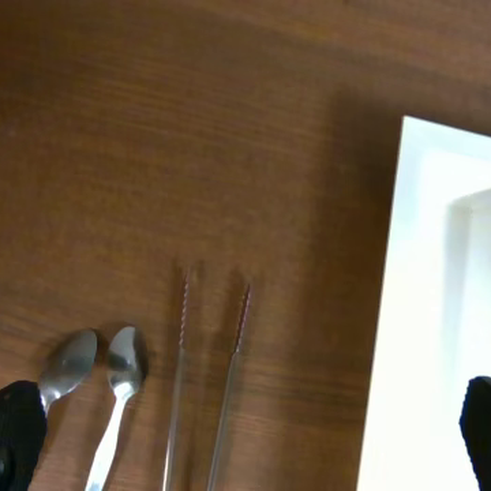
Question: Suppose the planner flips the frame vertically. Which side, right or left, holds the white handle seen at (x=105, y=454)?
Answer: left

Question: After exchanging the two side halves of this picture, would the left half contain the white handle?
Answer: no

